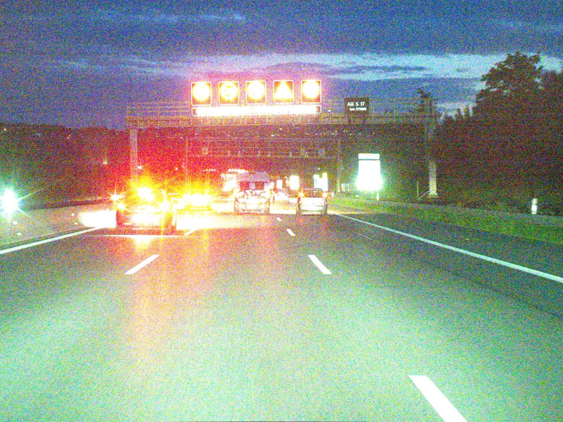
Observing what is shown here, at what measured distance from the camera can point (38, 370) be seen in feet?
32.0

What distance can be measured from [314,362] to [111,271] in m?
11.3

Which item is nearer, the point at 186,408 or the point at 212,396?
the point at 186,408

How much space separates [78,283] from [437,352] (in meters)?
8.45

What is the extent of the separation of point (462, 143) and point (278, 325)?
6808 centimetres

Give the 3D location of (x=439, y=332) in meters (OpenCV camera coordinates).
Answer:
(1.68, 1.29, 12.81)

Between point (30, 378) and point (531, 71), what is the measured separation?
2616 inches

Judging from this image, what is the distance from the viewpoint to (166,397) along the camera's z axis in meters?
8.66

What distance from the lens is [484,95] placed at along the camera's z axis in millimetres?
74294

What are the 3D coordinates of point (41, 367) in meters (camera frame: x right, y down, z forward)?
(-2.01, 1.30, 10.05)

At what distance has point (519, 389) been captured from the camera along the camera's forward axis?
926cm

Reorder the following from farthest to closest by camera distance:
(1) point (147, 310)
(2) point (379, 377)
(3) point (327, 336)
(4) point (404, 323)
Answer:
1. (1) point (147, 310)
2. (4) point (404, 323)
3. (3) point (327, 336)
4. (2) point (379, 377)

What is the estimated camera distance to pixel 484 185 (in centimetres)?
7789

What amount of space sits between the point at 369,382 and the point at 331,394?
2.86ft

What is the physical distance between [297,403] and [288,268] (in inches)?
556

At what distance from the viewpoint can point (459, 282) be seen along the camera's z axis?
19464 mm

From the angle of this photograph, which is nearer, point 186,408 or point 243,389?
point 186,408

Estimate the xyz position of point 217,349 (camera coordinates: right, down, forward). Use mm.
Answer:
(-593, 1278, 11179)

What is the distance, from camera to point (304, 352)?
11.1 metres

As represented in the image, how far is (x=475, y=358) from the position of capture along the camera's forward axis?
1104cm

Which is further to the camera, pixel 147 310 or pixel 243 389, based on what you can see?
pixel 147 310

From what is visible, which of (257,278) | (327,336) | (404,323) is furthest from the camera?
(257,278)

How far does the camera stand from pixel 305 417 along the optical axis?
7937mm
